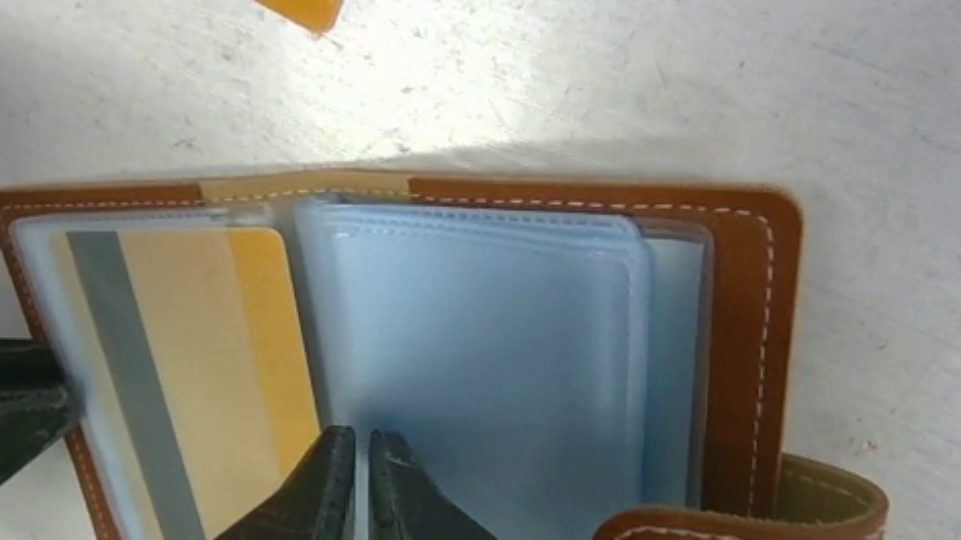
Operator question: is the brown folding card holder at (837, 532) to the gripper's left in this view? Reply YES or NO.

NO

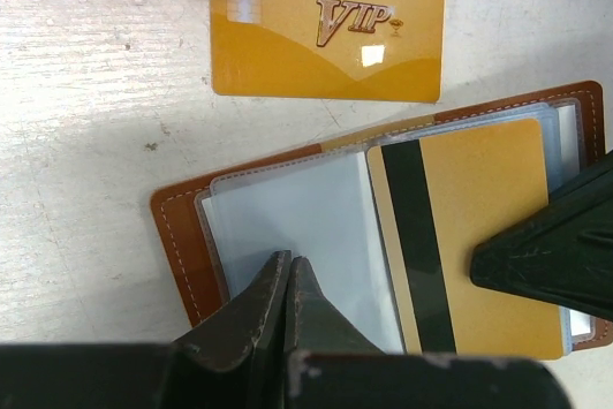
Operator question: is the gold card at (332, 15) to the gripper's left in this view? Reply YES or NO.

NO

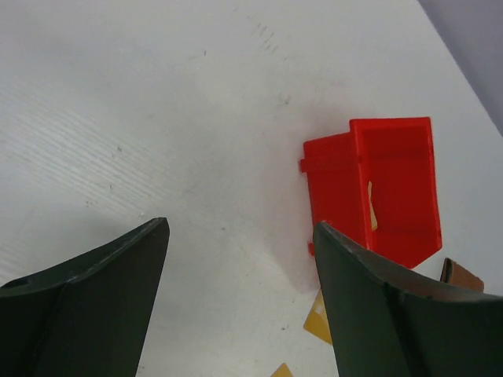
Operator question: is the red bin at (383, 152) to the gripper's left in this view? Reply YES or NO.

NO

